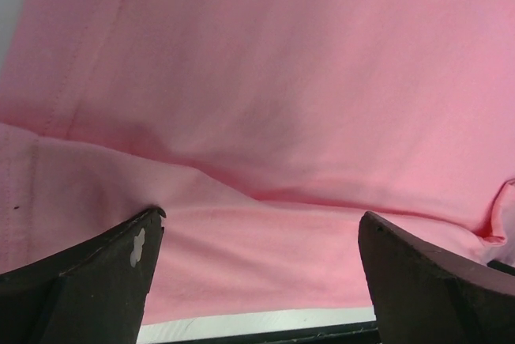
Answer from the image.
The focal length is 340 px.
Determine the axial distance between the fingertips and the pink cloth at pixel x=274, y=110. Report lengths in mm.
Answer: 37mm
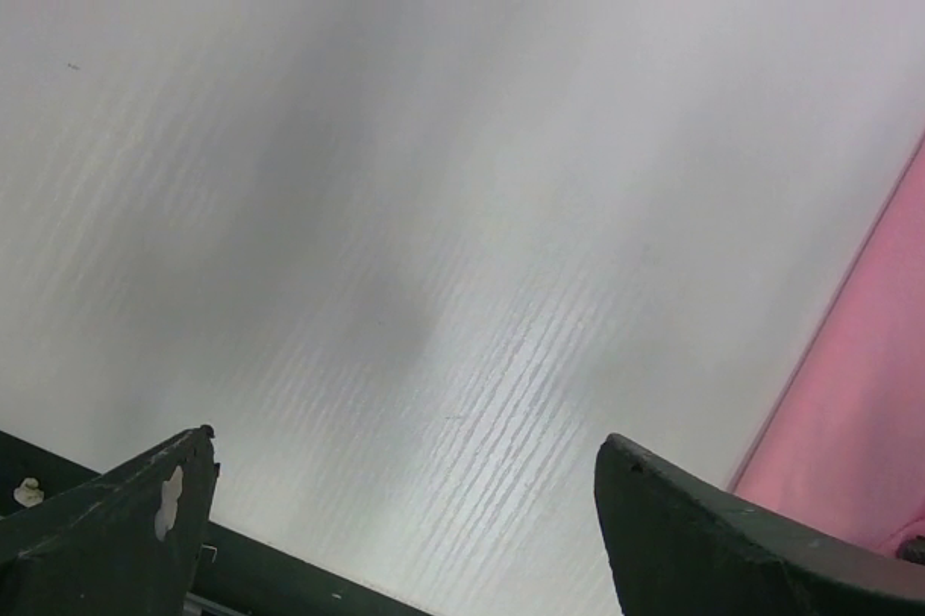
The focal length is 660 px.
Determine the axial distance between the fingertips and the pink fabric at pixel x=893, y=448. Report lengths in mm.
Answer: 51mm
